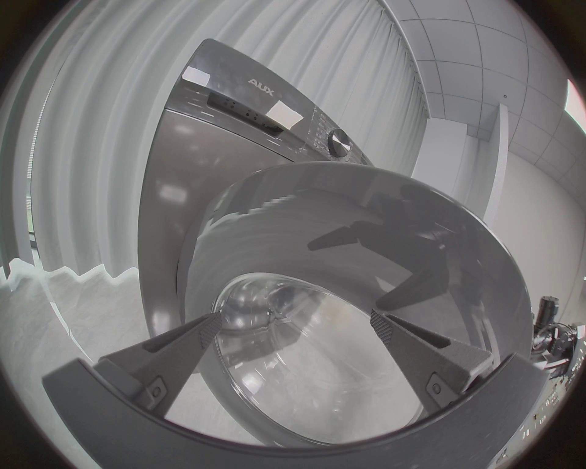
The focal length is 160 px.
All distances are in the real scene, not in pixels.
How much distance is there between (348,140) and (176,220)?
0.363 meters

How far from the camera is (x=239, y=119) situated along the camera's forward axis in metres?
0.190

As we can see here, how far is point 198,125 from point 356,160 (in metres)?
0.348

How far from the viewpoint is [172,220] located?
0.201 metres

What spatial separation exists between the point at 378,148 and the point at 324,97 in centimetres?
82.1

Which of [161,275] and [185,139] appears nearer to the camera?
[185,139]

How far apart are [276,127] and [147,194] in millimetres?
214

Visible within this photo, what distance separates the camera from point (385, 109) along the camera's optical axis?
108.9 cm

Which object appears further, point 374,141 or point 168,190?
point 374,141

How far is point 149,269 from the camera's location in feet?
0.665

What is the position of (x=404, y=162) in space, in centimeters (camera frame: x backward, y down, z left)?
(-173.9, -95.4, -152.3)

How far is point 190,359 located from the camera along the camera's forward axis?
59 millimetres

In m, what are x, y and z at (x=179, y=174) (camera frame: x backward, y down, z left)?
(-0.182, -0.081, 0.153)

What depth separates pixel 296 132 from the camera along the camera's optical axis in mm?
236

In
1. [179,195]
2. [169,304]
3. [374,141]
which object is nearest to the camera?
[179,195]

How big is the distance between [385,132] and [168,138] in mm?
1747

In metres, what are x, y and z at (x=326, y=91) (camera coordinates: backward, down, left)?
(-0.736, -0.849, -0.209)

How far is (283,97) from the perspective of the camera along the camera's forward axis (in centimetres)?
20.4

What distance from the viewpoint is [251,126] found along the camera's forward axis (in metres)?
0.203

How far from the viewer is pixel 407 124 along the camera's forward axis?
1.413 m

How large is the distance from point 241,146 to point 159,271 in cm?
24.2

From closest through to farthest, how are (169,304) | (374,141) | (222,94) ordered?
(222,94)
(169,304)
(374,141)

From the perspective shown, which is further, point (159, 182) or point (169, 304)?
point (169, 304)
